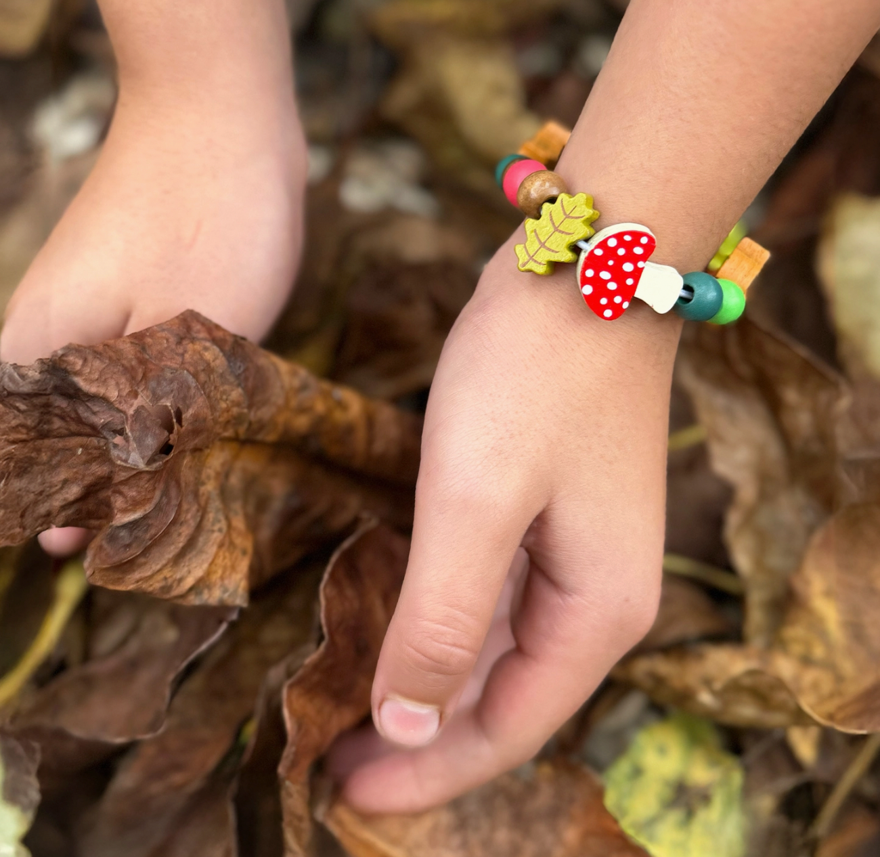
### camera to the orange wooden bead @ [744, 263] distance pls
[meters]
0.303 meters from the camera.

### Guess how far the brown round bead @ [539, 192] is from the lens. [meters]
0.297 meters, roughly.

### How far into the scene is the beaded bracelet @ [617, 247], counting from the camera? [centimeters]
About 28.6 centimeters from the camera.

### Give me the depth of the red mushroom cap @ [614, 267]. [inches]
Looks like 11.2 inches.

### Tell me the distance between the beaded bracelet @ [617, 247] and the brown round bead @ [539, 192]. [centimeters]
They're about 2.6 centimeters apart.

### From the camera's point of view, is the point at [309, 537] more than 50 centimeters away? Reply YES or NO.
NO

